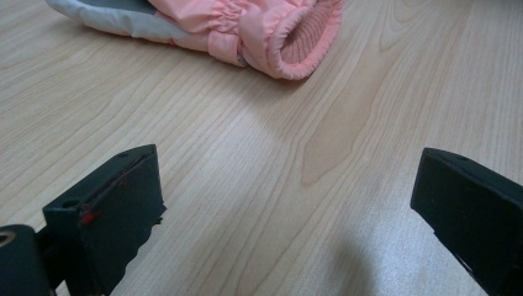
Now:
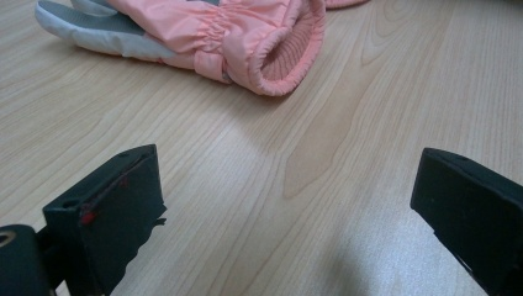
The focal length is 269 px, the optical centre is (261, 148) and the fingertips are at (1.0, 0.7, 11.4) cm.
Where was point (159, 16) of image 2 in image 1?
out of view
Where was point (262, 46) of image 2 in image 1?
[282, 25]
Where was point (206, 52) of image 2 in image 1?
[221, 32]
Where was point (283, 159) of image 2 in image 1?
[301, 145]
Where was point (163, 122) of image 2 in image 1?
[175, 105]
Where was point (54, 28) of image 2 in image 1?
[61, 6]
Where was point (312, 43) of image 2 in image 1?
[330, 27]
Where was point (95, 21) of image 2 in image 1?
out of view
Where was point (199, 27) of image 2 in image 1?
[214, 6]
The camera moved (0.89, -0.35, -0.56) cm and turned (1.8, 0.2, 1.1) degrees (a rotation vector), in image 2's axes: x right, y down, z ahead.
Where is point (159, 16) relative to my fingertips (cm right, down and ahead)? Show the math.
In image 1: out of view, so can't triangulate
Depth ≈ 16.8 cm
Right of the camera = (x - centre x) * depth / focal length = (159 - 261) * 16.8 / 269 = -6.4 cm
Down from the camera = (y - centre y) * depth / focal length = (16 - 148) * 16.8 / 269 = -8.2 cm
From the fingertips = (right, down, depth) - fingertips = (-6.4, -8.2, 16.8) - (1.0, 0.7, 11.4) = (-7.4, -8.9, 5.4) cm
Is that point where the fingertips would close? no
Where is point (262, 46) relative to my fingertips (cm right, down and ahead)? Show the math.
In image 1: (282, 25)
Lens distortion: small
With the camera's turn undone = (282, 25) rotated by (-1.8, -0.2, -1.1) degrees = (279, 35)
Parallax in x = 279 - 262 = 17 px
Pixels from centre = 279 - 261 = 18 px
Depth = (focal length * move right - pixels from centre * move ahead) / parallax = (269 * 0.89 - 18 * (-0.56)) / 17 = (239.41 - (-10.08)) / 17 = 249.49 / 17 = 14.7 cm
Right of the camera = (x - centre x) * depth / focal length = (262 - 261) * 14.7 / 269 = 0.1 cm
Down from the camera = (y - centre y) * depth / focal length = (46 - 148) * 14.7 / 269 = -5.6 cm
From the fingertips = (right, down, depth) - fingertips = (0.1, -5.6, 14.7) - (1.0, 0.7, 11.4) = (-0.9, -6.3, 3.3) cm
Is that point where the fingertips would close? no
